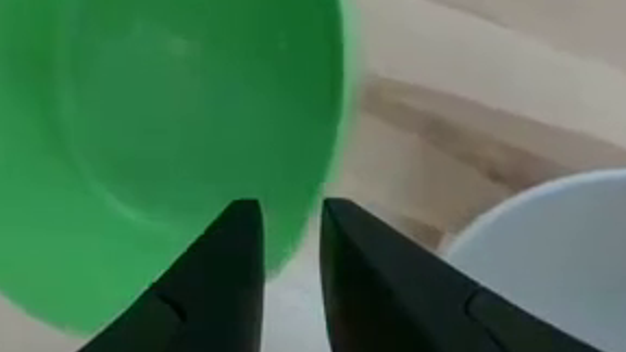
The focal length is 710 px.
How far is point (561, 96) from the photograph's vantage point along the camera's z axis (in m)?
0.301

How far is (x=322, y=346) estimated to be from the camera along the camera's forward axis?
311 millimetres

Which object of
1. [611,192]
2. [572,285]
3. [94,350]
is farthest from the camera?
[572,285]

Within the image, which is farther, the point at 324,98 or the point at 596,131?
the point at 596,131

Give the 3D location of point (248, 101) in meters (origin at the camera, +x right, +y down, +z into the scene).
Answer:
(-0.017, -0.019, 0.181)

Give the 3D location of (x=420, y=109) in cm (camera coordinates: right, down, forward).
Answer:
(4.5, -2.9, 30.6)

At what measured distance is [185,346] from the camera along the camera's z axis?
63 mm

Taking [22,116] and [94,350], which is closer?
[94,350]

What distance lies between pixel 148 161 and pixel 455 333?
137 millimetres

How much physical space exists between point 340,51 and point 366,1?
5.99 inches

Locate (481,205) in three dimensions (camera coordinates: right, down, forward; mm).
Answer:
(69, 12, 305)

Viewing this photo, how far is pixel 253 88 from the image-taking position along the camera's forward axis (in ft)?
0.592

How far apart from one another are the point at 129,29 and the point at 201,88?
27 millimetres

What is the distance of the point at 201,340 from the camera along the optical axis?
0.065 m

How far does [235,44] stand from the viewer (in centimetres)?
18.0

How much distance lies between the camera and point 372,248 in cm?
8.8

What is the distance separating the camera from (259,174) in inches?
7.12

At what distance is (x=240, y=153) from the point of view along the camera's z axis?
18.3cm

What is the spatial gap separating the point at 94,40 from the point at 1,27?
2.5 cm

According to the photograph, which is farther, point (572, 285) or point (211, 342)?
point (572, 285)

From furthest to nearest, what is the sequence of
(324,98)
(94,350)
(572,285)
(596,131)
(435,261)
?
(596,131), (572,285), (324,98), (435,261), (94,350)

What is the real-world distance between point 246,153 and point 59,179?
0.176 ft

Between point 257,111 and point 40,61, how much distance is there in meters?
0.064
